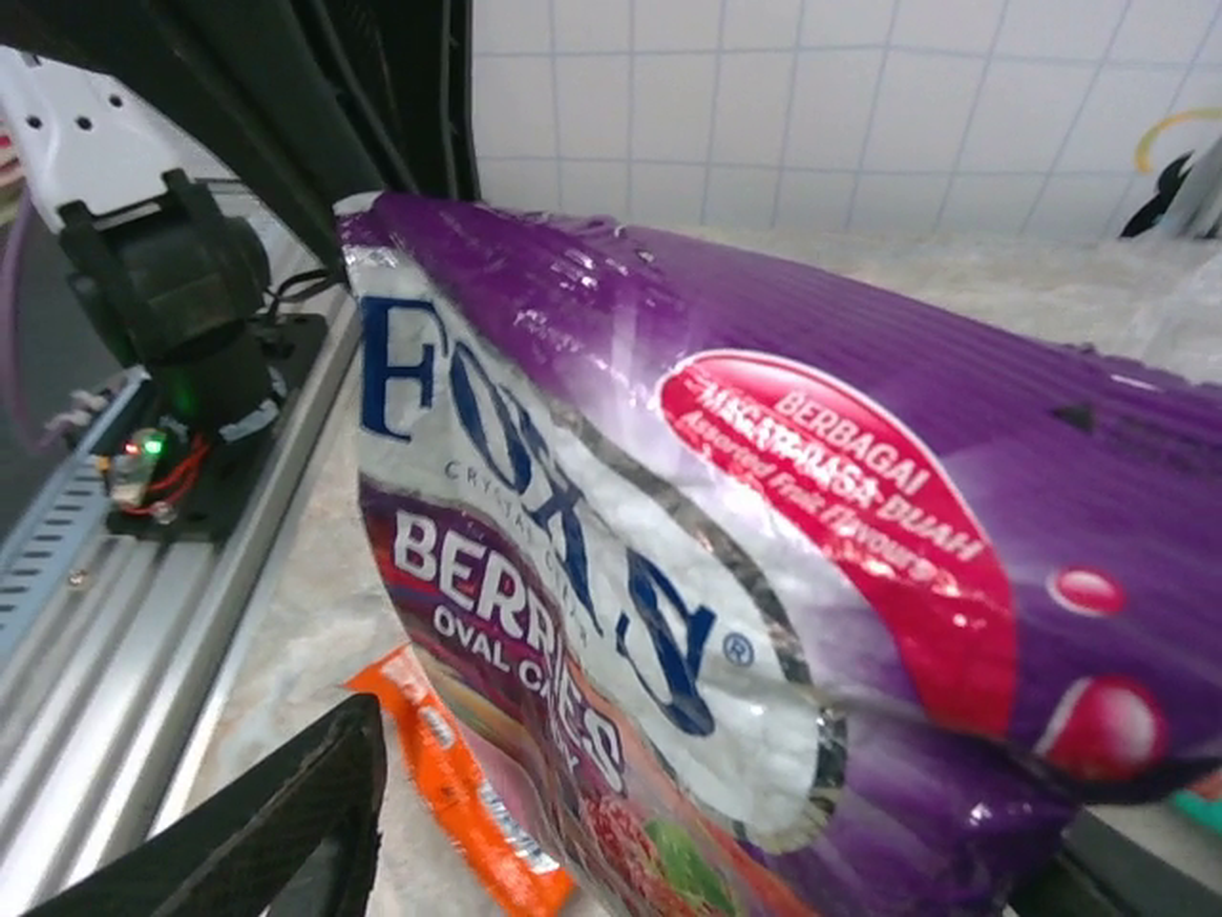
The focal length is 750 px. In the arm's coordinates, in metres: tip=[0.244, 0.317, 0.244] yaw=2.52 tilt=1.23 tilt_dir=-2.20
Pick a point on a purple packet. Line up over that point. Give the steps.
Purple packet: pixel (764, 574)
Going straight down, the gripper lands at: (634, 732)
Offset right in the picture ≈ 0.009 m
Offset up in the picture ≈ -0.009 m, ignoring height (the point only appears above the landing spot because of the viewpoint)
Picture right, in the arm's axes = (cos(yaw), sin(yaw)) = (cos(2.52), sin(2.52)) = (-0.813, 0.582)
Picture up, in the arm's axes = (-sin(yaw), cos(yaw)) = (-0.582, -0.813)
Move = offset right * picture right + offset up * picture up = 0.009 * (-0.813, 0.582) + (-0.009) * (-0.582, -0.813) = (-0.002, 0.013) m
New position = tip + move = (0.244, 0.317) + (-0.002, 0.013) = (0.242, 0.330) m
Distance to move = sqrt((-0.002)^2 + 0.013^2) = 0.013 m
Lined up already (within 0.02 m)? 0.013 < 0.02, so yes
